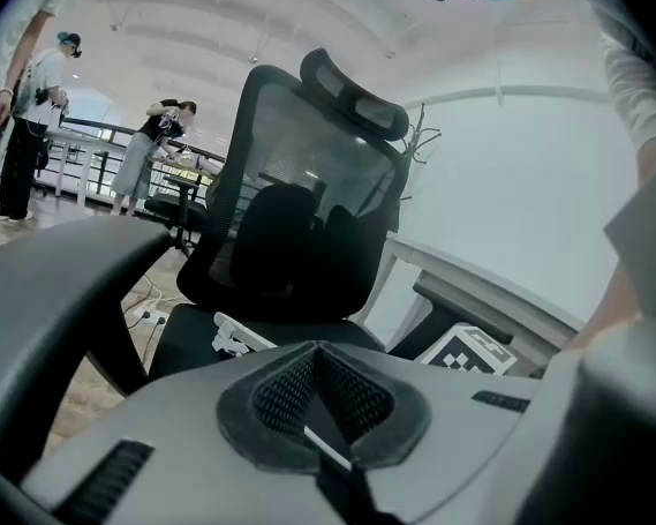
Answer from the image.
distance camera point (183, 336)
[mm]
216 millimetres

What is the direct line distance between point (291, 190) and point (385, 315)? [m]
1.149 metres

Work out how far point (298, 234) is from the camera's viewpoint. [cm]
36.7 centimetres

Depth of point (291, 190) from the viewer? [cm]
34.4 centimetres

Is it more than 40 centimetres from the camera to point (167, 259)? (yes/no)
yes

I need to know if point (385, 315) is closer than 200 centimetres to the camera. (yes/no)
yes

